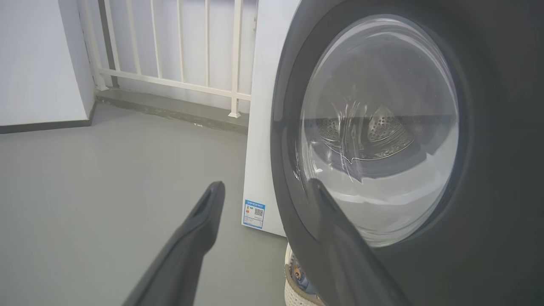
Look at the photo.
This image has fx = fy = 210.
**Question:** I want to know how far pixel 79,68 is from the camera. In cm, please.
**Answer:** Approximately 114.2 centimetres

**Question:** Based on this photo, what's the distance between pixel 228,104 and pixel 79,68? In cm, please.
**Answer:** Approximately 85.1 centimetres

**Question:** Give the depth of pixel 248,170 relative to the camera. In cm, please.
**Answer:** Approximately 59.8 centimetres

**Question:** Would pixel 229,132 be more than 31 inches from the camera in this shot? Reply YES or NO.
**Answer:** YES

